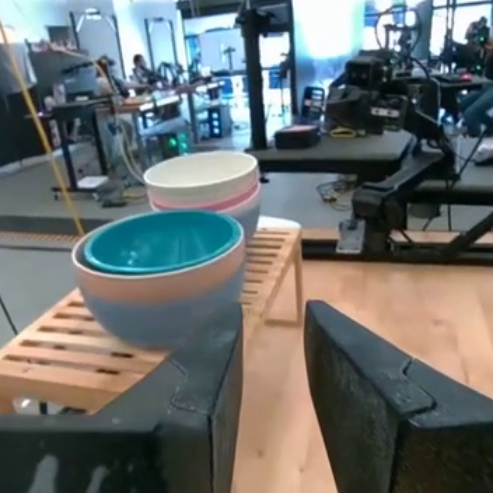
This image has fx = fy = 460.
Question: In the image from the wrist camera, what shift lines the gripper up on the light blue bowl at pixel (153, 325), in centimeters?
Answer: I'd say 8.9 cm to the left and 15.4 cm down.

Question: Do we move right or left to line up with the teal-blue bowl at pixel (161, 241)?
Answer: Easy: left.

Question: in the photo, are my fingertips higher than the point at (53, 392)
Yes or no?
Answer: Yes.

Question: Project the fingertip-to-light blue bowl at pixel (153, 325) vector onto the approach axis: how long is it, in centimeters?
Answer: It's 26.7 cm.

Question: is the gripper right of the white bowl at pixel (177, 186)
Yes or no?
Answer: Yes.

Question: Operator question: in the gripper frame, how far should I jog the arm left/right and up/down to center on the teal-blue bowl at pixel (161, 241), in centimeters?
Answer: To center the teal-blue bowl at pixel (161, 241) on the tool axis, the gripper moves 9.8 cm to the left and 11.4 cm down.

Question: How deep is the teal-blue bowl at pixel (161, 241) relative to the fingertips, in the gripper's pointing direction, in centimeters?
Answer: Roughly 38.3 cm.

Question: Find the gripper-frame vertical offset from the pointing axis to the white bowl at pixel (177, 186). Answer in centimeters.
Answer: For the arm to point straight at the white bowl at pixel (177, 186), its up/down shift in the gripper frame is 6.2 cm down.

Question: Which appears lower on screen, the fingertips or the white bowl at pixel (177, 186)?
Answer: The fingertips are lower in the photo.

